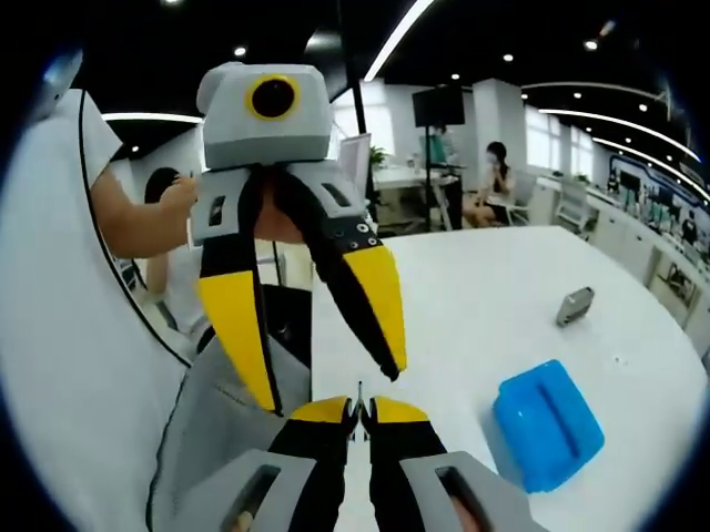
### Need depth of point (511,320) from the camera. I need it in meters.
The depth is 0.394 meters.

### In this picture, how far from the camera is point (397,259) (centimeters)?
Estimated at 64.7 centimeters.

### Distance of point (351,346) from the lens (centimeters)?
That's 40.0 centimeters.

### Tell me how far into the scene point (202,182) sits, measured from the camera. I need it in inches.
It's 4.0 inches away.

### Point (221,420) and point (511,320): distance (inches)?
It's about 20.3 inches.

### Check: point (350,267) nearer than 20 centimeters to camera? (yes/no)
yes

